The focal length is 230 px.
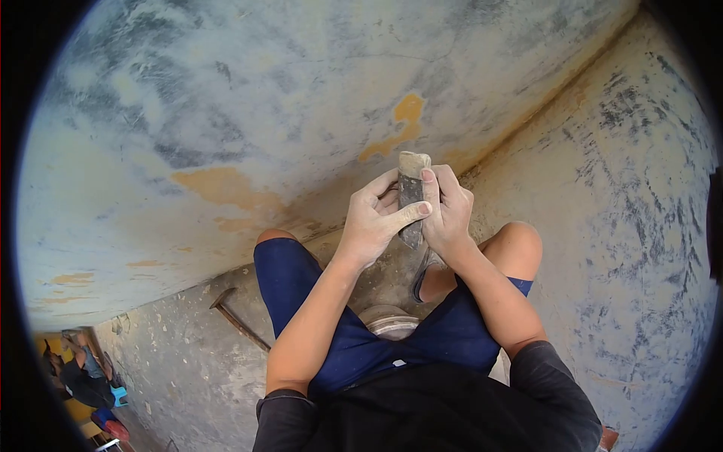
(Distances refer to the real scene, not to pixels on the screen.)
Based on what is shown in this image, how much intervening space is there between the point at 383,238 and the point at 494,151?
510mm

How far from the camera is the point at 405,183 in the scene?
0.903 feet

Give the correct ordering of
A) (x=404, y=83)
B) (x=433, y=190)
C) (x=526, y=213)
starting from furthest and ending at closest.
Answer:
(x=526, y=213) > (x=433, y=190) > (x=404, y=83)

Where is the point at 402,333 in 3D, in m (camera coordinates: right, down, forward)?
(0.078, 0.265, 0.531)

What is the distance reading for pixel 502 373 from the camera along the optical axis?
0.375 metres

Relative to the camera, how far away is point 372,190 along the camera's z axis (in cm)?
29.7

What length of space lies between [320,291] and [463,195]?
22.1 cm

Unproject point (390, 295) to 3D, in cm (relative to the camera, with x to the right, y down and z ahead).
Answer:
(8.0, 27.8, 90.6)

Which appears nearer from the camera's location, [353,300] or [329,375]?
[329,375]

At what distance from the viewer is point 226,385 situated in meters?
0.773

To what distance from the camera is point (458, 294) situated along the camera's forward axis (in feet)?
1.501

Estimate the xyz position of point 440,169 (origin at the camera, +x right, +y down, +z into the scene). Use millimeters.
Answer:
(83, -68, 263)

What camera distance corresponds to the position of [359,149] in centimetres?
32.4

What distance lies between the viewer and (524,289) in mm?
363

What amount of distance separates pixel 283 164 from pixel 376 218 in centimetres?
14.1

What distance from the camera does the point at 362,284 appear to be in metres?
0.886

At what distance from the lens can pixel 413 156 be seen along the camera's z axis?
0.264 meters

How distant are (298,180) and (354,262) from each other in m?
0.160

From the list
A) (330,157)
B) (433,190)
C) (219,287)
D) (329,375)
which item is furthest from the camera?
(219,287)

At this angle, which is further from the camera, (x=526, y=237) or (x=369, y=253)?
(x=526, y=237)

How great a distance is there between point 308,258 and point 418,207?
0.231 meters

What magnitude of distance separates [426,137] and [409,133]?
0.049m

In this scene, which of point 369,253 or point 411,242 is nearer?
point 369,253
